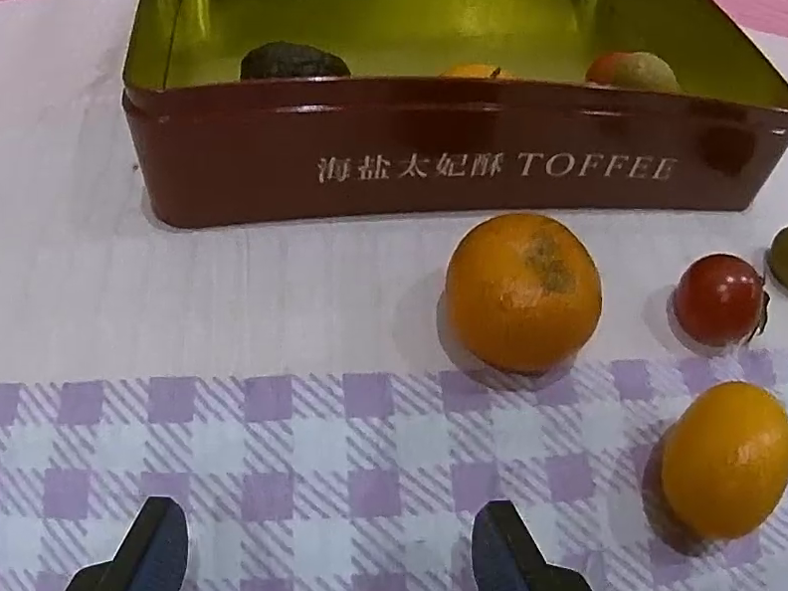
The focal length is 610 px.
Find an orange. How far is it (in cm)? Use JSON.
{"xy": [519, 281], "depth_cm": 13.9}
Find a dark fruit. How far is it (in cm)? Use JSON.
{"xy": [718, 302], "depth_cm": 15.1}
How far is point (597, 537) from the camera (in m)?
0.137
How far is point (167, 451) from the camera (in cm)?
14.7
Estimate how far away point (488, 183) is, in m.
0.179
